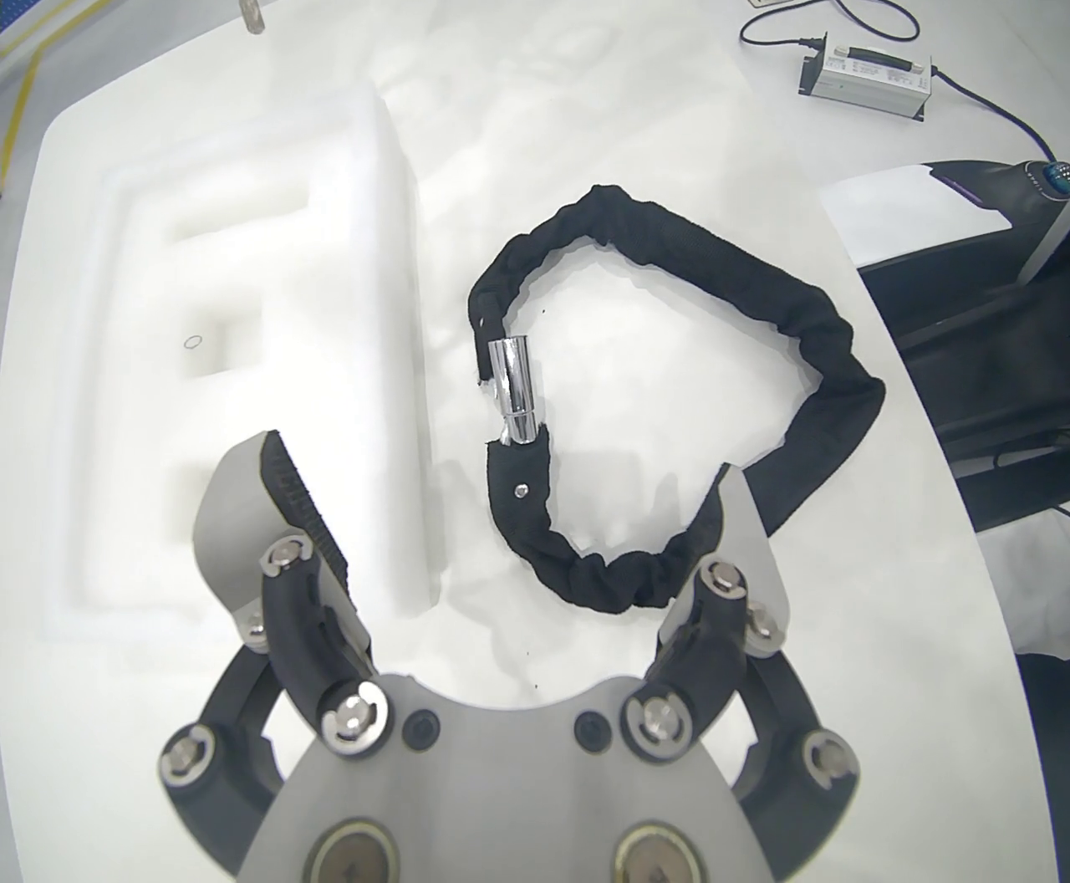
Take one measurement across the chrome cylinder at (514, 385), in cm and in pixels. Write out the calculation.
Real size ≈ 5.0 cm
Edges: (506, 337), (524, 443)
Size in the image = √((524 - 506)² + (443 - 337)²) = 108 px
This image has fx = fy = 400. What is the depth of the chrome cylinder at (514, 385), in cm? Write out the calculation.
Depth = focal length × real size / size in the image = 400 × 5.0 / 108 = 18.5 cm
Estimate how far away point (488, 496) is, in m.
0.199
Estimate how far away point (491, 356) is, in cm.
18.5
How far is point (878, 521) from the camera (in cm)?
18.6
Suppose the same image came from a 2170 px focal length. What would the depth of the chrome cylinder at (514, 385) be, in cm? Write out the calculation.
Depth = focal length × real size / size in the image = 2170 × 5.0 / 108 = 100.5 cm
